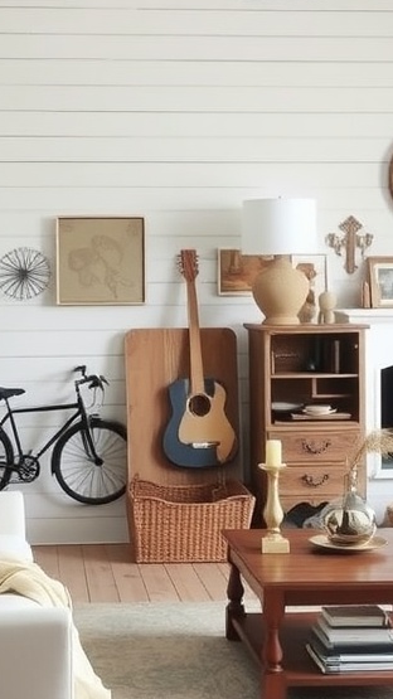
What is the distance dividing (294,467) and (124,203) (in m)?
1.65

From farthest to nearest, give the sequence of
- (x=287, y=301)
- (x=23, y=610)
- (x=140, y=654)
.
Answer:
(x=287, y=301) > (x=140, y=654) > (x=23, y=610)

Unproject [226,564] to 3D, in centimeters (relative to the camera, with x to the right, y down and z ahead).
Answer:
(14, 106, 674)

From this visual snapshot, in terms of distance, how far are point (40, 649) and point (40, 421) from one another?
3.90 metres

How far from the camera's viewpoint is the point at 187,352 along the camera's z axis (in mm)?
7196

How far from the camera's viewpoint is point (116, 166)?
7.13 meters

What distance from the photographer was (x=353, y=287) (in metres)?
7.31

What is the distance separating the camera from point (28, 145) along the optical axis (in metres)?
7.07

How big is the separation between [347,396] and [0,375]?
5.90 feet

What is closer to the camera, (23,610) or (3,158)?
(23,610)

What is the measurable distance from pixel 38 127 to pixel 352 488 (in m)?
3.05

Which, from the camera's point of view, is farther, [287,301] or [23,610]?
[287,301]

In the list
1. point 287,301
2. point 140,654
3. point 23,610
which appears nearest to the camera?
point 23,610

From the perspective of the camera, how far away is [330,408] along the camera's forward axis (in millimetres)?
6900

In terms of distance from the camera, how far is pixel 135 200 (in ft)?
23.5

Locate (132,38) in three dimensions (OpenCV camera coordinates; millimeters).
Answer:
(-334, -1634, 7111)

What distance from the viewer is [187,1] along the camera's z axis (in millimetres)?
7143

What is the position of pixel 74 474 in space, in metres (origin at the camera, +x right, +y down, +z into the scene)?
(-0.64, 0.66, 7.22)

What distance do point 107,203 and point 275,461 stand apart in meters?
2.61

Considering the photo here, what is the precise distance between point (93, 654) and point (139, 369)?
2.36m

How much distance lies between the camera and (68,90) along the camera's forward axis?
7081 mm

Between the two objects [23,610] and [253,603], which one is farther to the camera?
[253,603]

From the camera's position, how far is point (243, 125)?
7193mm
